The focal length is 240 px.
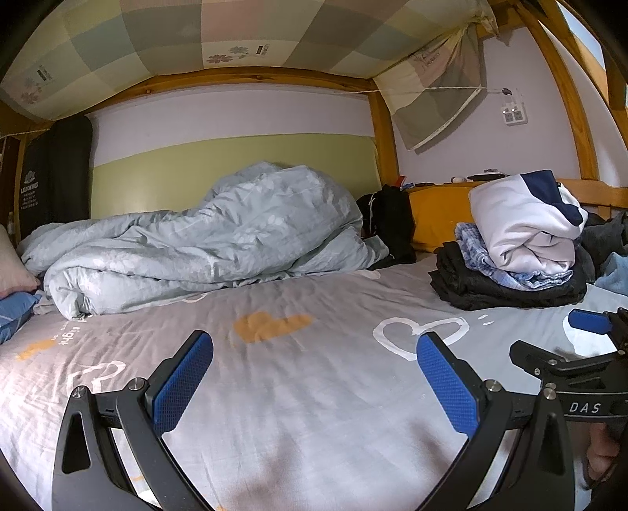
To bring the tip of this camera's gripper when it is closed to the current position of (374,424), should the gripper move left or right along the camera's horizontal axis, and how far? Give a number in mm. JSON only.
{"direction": "right", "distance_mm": 52}

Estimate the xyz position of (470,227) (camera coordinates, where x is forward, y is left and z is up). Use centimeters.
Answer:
(38.2, -29.8, 6.6)

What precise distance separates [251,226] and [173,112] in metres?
0.727

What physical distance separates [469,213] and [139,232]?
3.422ft

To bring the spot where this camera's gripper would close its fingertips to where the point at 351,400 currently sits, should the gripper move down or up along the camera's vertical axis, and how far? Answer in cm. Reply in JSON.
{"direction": "down", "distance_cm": 9.6}

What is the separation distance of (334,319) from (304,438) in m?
0.242

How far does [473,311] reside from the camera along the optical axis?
0.313 m

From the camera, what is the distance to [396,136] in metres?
1.135

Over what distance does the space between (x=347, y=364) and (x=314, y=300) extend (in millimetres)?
233

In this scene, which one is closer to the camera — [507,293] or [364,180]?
[507,293]

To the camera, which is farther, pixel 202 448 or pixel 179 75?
pixel 179 75

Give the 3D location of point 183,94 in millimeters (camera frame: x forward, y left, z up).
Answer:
(778, 583, 756)

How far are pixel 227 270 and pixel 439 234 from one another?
0.675 metres

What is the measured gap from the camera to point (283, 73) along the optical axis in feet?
2.900

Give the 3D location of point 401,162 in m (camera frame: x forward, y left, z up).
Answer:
(1.153, -0.478, 0.532)

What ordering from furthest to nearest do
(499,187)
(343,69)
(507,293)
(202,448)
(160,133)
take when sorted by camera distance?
(343,69) → (160,133) → (499,187) → (507,293) → (202,448)

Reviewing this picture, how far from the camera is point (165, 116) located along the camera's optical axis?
770 millimetres

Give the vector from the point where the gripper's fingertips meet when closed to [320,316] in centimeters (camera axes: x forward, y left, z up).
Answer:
(28.0, -1.3, -5.8)

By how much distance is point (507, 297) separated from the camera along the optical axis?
0.935 feet

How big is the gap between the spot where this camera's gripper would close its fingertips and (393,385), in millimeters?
143

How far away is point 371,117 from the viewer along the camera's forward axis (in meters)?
1.145

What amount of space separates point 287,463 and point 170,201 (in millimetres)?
993

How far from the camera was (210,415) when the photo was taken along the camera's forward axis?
7.36 inches

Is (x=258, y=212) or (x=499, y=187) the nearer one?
(x=499, y=187)

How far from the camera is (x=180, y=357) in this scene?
0.083 m

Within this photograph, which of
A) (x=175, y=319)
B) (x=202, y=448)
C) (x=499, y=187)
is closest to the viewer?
(x=202, y=448)

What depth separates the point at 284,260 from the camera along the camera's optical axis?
24.40 inches
